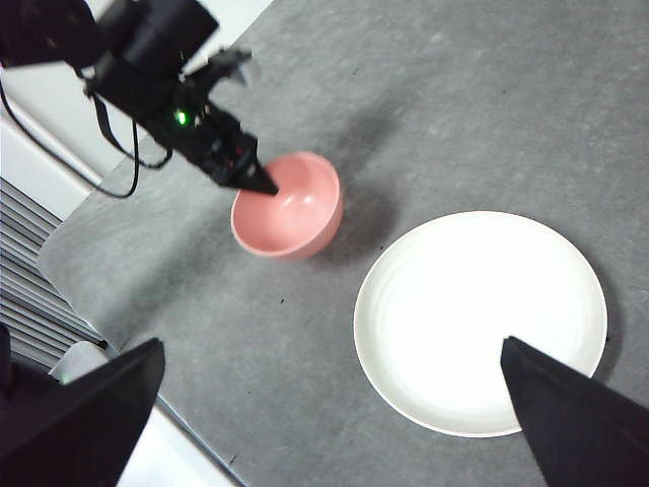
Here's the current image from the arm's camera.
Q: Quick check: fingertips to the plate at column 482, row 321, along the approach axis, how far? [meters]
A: I'd say 0.240 m.
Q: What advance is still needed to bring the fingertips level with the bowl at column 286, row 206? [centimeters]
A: The bowl at column 286, row 206: 40.6 cm.
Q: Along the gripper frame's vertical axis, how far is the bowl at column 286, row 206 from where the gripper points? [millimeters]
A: The gripper's vertical error to the bowl at column 286, row 206, expressed in its own frame, is 81 mm down.
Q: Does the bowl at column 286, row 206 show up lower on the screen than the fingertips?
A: No.
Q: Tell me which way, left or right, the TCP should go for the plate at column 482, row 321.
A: Hmm, right.
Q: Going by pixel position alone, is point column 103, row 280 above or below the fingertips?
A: Point column 103, row 280 appears above the fingertips in the image.
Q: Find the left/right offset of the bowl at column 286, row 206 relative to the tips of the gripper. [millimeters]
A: Probably 54 mm to the left.
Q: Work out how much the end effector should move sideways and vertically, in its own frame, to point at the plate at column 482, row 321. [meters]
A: It's 0.129 m to the right and 0.135 m down in the gripper's frame.
